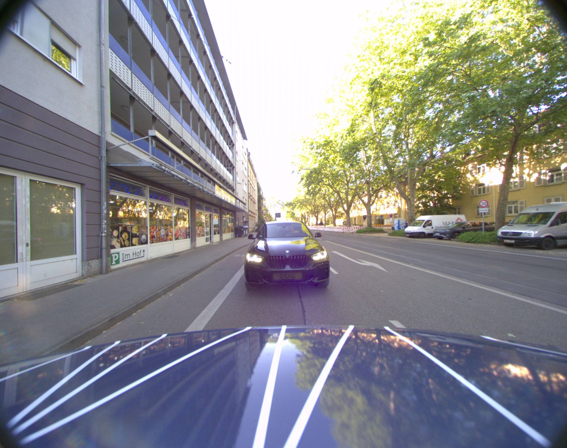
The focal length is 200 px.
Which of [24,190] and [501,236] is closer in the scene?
[24,190]

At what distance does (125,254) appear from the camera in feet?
22.1

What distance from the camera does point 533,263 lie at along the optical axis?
24.7 ft

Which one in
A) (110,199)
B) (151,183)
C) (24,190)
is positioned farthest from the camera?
(151,183)

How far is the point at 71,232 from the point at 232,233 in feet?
59.3

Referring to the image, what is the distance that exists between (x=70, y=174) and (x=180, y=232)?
20.0ft

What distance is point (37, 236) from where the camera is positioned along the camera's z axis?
4.30m

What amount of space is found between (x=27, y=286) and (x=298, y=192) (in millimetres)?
69543

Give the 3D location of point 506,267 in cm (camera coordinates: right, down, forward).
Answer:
(776, 144, 696)

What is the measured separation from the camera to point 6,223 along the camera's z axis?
12.5 feet

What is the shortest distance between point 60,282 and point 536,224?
20784 mm

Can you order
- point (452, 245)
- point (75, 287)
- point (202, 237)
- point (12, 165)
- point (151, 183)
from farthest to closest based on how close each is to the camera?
point (452, 245), point (202, 237), point (151, 183), point (75, 287), point (12, 165)

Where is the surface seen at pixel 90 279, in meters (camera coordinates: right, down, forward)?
(-5.18, 1.40, 5.30)

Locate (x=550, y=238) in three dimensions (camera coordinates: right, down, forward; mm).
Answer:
(14736, 690, 11048)

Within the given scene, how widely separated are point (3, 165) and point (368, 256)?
11515 millimetres

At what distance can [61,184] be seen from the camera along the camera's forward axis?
4.63m

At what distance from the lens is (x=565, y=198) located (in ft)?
63.1

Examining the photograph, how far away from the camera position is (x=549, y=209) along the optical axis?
11.3 meters

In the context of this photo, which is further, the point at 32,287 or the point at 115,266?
the point at 115,266

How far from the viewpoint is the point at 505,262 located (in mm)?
7767

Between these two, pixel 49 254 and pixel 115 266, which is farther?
pixel 115 266

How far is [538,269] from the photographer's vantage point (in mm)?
6660

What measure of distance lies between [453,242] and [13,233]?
2276cm
